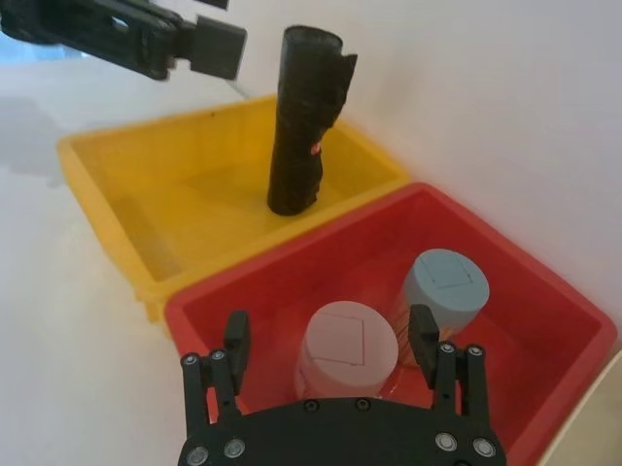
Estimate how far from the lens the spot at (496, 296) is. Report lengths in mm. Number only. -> 313
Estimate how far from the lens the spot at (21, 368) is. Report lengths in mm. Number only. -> 246
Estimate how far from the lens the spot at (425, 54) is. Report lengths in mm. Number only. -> 318
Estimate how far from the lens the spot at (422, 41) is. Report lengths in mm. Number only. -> 316
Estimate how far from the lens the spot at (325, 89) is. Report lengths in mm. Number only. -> 280
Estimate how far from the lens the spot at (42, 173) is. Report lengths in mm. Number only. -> 371
